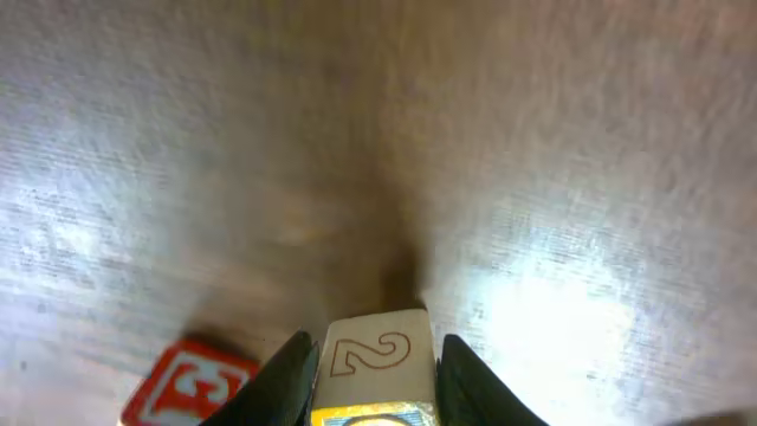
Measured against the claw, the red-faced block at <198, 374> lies left.
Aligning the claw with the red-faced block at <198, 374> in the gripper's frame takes 5.3 cm left and 2.1 cm down.
